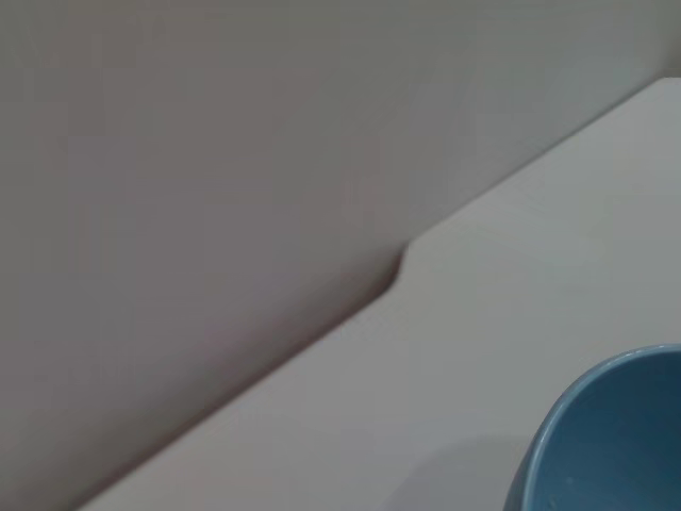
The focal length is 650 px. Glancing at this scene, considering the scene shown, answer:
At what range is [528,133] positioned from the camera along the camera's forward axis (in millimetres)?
495

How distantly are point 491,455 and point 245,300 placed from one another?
15.2 cm

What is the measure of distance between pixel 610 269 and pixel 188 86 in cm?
30.2

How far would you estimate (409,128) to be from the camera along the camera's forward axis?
385 millimetres

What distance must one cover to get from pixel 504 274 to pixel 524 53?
0.484ft

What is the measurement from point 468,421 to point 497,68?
0.22 metres

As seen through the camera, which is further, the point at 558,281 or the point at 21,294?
the point at 558,281

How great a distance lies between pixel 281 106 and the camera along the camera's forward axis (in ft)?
1.00

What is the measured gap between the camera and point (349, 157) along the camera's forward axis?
0.36 meters

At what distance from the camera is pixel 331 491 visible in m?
0.32

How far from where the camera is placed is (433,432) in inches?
13.43

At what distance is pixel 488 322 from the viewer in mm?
398

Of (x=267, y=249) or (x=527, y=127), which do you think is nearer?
(x=267, y=249)

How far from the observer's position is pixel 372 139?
36.7 cm

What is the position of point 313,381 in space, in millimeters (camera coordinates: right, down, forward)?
(-11, 70, 367)

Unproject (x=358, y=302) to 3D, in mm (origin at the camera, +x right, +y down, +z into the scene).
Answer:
(17, 30, 441)

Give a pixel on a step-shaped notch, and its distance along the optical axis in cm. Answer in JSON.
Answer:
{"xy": [396, 272], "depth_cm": 45.8}

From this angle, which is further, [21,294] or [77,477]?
[77,477]
